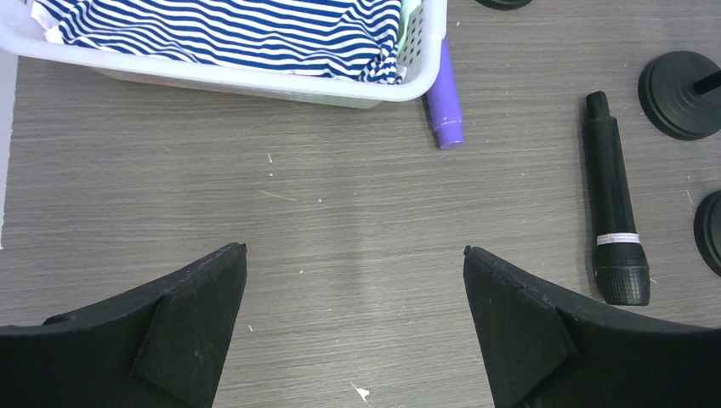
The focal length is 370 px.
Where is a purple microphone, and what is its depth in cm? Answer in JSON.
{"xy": [444, 102], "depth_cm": 37.8}
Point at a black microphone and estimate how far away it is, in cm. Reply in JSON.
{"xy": [619, 257], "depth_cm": 36.0}
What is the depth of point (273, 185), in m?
0.370
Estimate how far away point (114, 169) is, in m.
0.355
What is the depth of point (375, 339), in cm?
35.4
